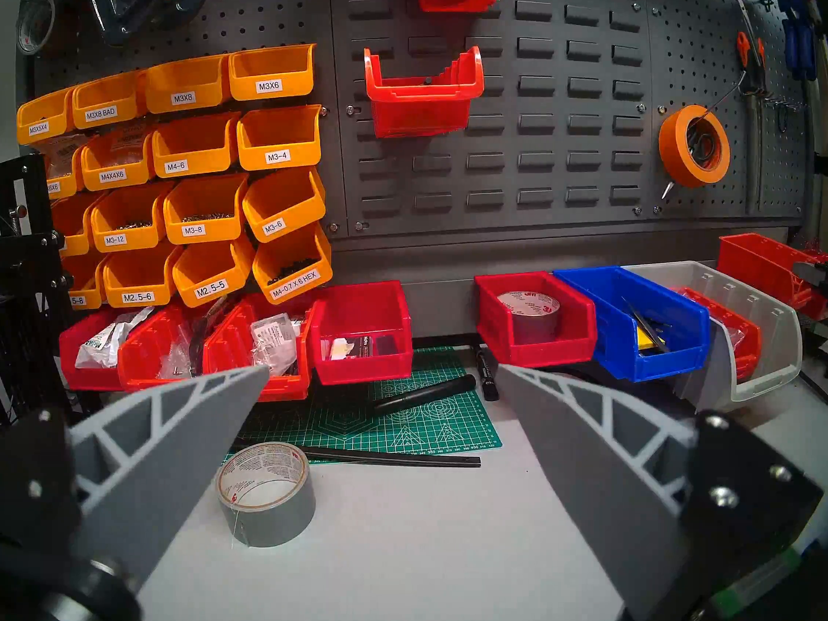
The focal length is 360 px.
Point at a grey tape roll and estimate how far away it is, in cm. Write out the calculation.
Position in the image: (265, 484)
Endpoints: (257, 443), (274, 545)
Apparent size = sqrt((274 - 257)**2 + (545 - 443)**2) = 103 px
True size ~ 9.8 cm
Distance from the camera = focal length * true size / apparent size = 360 * 9.8 / 103 = 34.3 cm
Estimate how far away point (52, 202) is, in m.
0.427
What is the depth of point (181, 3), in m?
0.293
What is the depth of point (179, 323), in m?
0.440
